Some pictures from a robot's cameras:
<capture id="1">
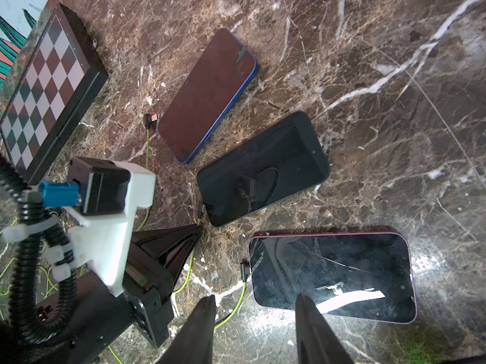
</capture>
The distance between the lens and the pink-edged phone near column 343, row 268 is 18 centimetres.
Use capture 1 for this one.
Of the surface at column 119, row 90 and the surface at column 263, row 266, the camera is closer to the surface at column 263, row 266.
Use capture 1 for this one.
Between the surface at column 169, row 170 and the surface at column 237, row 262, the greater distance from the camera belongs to the surface at column 169, row 170.
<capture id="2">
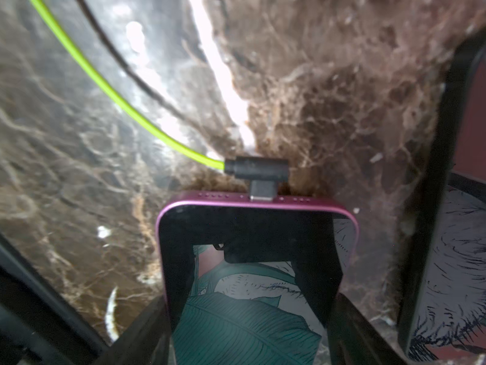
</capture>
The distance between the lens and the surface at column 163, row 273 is 8 centimetres.
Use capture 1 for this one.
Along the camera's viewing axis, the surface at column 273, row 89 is 22 centimetres out.
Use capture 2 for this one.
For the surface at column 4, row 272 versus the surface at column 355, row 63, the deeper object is the surface at column 4, row 272.
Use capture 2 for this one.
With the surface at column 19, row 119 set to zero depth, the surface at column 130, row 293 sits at 3 centimetres.
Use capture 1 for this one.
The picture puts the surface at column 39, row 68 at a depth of 37 centimetres.
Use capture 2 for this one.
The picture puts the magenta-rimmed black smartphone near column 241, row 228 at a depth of 7 centimetres.
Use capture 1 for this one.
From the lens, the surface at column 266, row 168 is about 21 centimetres away.
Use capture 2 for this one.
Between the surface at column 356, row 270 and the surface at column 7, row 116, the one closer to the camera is the surface at column 7, row 116.
